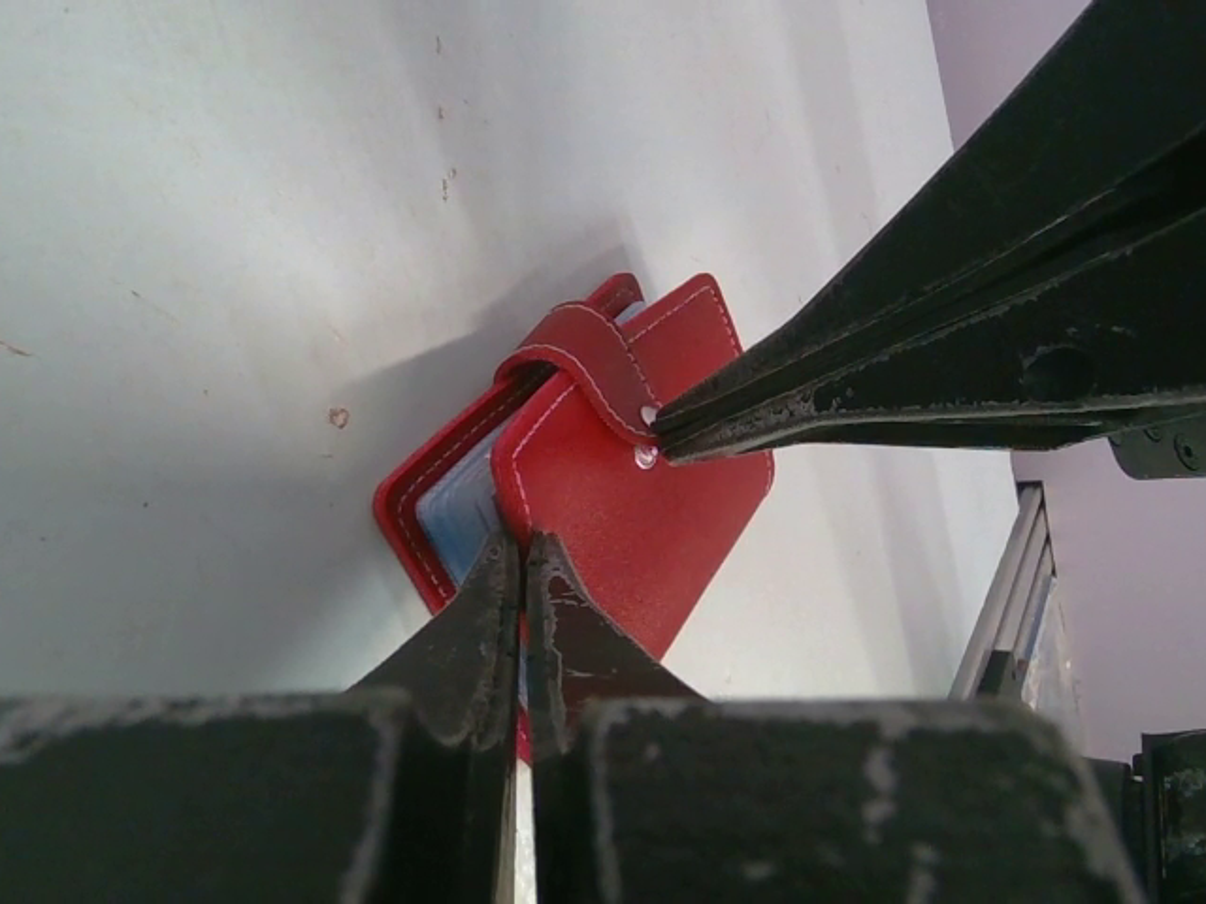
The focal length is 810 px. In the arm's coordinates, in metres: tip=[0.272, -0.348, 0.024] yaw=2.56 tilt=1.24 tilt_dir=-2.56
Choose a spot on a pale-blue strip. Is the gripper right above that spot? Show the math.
Pale-blue strip: pixel (456, 515)
Going straight down, the gripper lands at: (455, 554)
Gap right in the image ~ -0.013 m
Gap up in the image ~ 0.006 m
Image right, in the arm's axes = (cos(yaw), sin(yaw)) = (cos(2.56), sin(2.56)) = (-0.836, 0.549)
Image up, in the arm's axes = (-sin(yaw), cos(yaw)) = (-0.549, -0.836)
Move = gap right * image right + gap up * image up = -0.013 * (-0.836, 0.549) + 0.006 * (-0.549, -0.836) = (0.008, -0.012) m
New position = tip + move = (0.272, -0.348) + (0.008, -0.012) = (0.280, -0.360) m
Distance to move = sqrt(0.008**2 + (-0.012)**2) = 0.014 m
Lined up (within 0.02 m)? 0.014 < 0.02, so yes
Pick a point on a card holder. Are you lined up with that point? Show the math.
Card holder: pixel (645, 518)
Going straight down, the gripper lands at: (455, 554)
Gap right in the image ~ 0.032 m
Gap up in the image ~ 0.008 m
Image right, in the arm's axes = (cos(yaw), sin(yaw)) = (cos(2.56), sin(2.56)) = (-0.836, 0.549)
Image up, in the arm's axes = (-sin(yaw), cos(yaw)) = (-0.549, -0.836)
Move = gap right * image right + gap up * image up = 0.032 * (-0.836, 0.549) + 0.008 * (-0.549, -0.836) = (-0.031, 0.011) m
New position = tip + move = (0.272, -0.348) + (-0.031, 0.011) = (0.241, -0.337) m
Distance to move = sqrt((-0.031)**2 + 0.011**2) = 0.033 m
Lined up (within 0.02 m)? 0.033 >= 0.02, so no
